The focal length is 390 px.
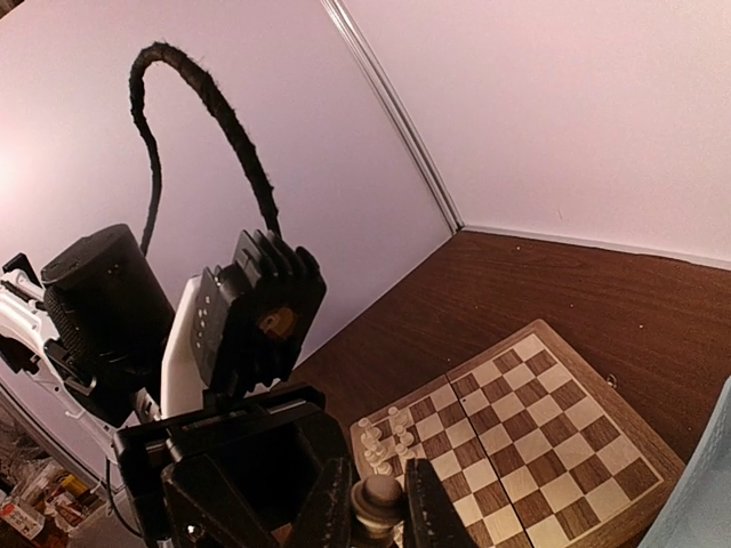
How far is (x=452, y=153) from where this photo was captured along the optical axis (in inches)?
30.18

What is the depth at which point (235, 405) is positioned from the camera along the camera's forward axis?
0.152 metres

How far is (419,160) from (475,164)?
15.2cm

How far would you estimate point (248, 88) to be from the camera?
654mm

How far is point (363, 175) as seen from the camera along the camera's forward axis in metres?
0.796

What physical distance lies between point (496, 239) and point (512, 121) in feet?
0.806

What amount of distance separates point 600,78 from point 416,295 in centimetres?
48.9

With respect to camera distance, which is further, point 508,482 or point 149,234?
point 149,234

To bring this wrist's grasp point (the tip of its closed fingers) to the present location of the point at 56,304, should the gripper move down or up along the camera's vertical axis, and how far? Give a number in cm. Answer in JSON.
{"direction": "up", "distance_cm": 3.8}

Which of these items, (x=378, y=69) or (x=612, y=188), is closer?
(x=612, y=188)

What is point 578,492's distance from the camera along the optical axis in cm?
26.0

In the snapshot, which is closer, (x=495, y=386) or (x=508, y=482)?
(x=508, y=482)

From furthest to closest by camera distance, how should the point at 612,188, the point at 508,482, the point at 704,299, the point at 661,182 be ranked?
1. the point at 612,188
2. the point at 661,182
3. the point at 704,299
4. the point at 508,482

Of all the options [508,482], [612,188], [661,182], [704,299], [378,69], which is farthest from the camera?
[378,69]

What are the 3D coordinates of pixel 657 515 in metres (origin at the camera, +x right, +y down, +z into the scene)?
(0.228, 0.195, 0.207)

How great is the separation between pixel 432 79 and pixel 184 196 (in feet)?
1.657

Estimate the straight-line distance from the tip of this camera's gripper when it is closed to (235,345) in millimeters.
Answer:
57

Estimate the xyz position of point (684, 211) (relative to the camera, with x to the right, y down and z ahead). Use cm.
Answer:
(42.7, -8.1, 40.4)

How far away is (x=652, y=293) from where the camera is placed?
0.412 meters

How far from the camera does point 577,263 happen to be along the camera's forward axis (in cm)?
54.9

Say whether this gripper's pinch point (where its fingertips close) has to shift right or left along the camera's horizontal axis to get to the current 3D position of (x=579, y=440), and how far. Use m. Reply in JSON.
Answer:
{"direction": "right", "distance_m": 0.192}

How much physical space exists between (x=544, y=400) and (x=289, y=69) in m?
0.711

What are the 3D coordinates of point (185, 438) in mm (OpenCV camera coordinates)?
(-70, 63, 126)

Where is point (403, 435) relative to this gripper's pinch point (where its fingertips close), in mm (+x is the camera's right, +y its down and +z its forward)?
(35, 132, 320)

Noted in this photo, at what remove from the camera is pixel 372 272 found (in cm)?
83.2

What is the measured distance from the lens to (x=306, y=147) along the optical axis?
0.729 metres

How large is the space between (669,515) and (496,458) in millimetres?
188
